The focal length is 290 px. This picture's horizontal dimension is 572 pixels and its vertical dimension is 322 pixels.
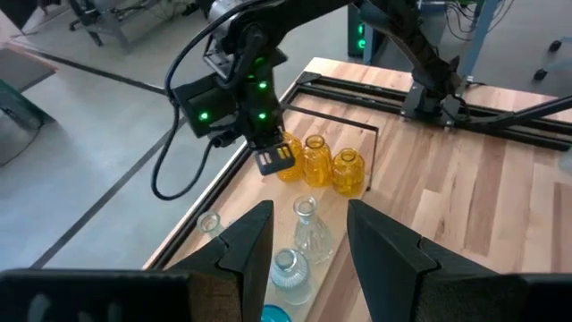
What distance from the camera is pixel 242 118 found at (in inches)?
16.07

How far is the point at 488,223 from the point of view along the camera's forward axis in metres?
0.541

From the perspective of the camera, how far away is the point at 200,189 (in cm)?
179.0

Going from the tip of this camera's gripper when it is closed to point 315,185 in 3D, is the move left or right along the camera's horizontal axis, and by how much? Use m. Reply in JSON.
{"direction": "right", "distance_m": 0.045}

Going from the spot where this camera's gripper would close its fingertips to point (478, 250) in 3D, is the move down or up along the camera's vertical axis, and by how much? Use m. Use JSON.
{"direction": "down", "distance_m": 0.138}

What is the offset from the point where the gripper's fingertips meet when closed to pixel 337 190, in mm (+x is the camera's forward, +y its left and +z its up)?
(464, -88, -34)

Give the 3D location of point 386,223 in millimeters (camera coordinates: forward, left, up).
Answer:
(84, -29, -17)

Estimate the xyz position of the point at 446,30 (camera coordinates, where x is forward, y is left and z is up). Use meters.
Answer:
(2.243, -1.241, 1.036)

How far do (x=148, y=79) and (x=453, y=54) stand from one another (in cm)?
260.9

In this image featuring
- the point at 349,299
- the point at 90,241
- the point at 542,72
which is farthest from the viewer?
the point at 542,72

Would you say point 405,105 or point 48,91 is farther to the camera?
point 48,91

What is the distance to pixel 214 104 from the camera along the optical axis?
0.356 m

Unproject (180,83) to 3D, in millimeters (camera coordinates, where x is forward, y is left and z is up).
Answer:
(336, 125, 93)

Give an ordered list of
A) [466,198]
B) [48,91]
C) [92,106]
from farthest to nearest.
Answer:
[48,91], [92,106], [466,198]

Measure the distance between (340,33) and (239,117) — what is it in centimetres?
266.0

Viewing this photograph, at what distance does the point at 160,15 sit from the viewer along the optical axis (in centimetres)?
348.3

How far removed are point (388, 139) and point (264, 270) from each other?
679 mm

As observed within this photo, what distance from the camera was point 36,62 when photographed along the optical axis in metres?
3.297

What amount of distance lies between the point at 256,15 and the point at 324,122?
0.485 metres

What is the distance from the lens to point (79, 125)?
2.423 metres

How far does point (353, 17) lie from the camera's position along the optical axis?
6.927 feet

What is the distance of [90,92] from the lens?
273.5 cm

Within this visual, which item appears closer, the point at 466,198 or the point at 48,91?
the point at 466,198

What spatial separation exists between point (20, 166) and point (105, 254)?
127.6 centimetres

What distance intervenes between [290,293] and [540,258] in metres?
0.433

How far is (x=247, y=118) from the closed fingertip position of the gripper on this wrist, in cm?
31.7

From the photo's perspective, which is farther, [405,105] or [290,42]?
[290,42]
